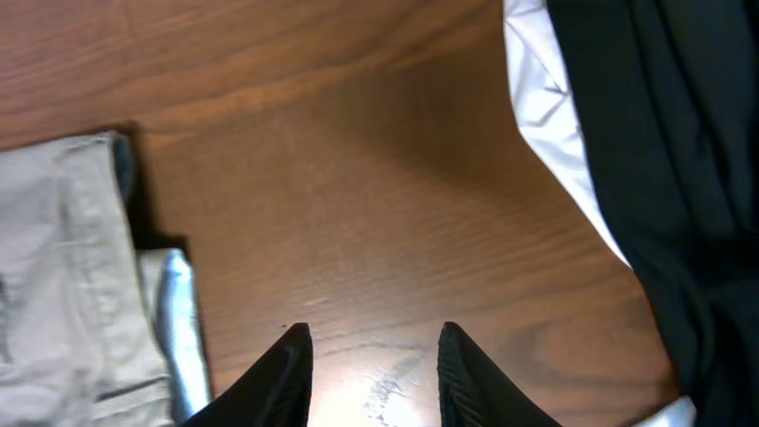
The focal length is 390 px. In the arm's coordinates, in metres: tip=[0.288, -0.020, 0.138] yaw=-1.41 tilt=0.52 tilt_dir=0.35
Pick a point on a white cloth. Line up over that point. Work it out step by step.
White cloth: pixel (83, 363)
Spot straight below the gripper: (401, 287)
Offset right in the image ≈ -0.219 m
Offset up in the image ≈ -0.056 m
Image right, in the arm's axes = (cos(yaw), sin(yaw)) = (cos(-1.41), sin(-1.41)) = (0.160, -0.987)
Image up, in the arm's axes = (-sin(yaw), cos(yaw)) = (0.987, 0.160)
Move = offset right * image right + offset up * image up = -0.219 * (0.160, -0.987) + (-0.056) * (0.987, 0.160) = (-0.090, 0.207) m
New position = tip + move = (0.288, -0.020) + (-0.090, 0.207) = (0.198, 0.187) m
Length of the move = sqrt((-0.090)^2 + 0.207^2) = 0.226 m
Lined up already (within 0.02 m)? 0.226 >= 0.02, so no
